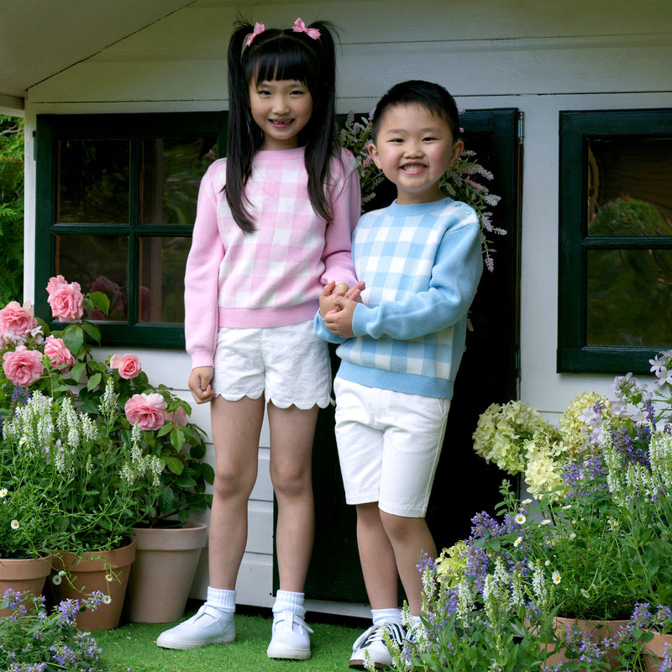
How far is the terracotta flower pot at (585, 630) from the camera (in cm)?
212.3
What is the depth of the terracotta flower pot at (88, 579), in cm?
315.8
